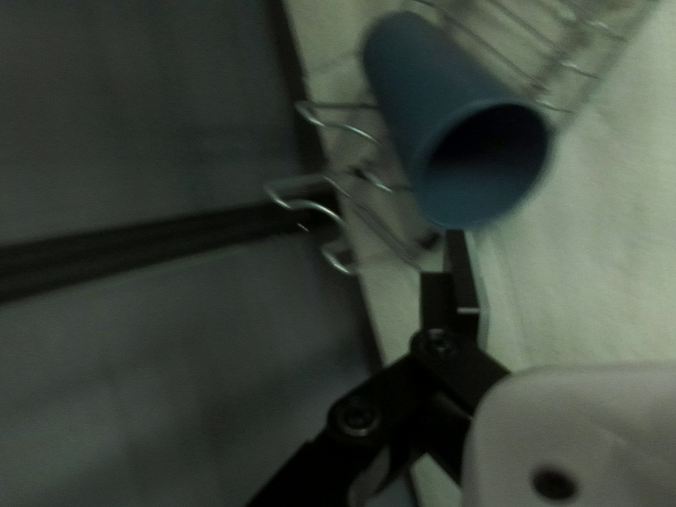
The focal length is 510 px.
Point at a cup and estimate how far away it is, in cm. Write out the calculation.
Pixel: (409, 98)
Edge pixels: (391, 139), (510, 88)
Span in the image = √((510 − 391)² + (139 − 88)²) = 129 px
Physical span ≈ 7.4 cm
Depth = focal length × physical span ÷ span in the image = 510 × 7.4 ÷ 129 = 29.3 cm
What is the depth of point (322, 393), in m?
0.507
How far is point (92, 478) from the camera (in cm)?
36.0
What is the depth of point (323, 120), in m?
0.489
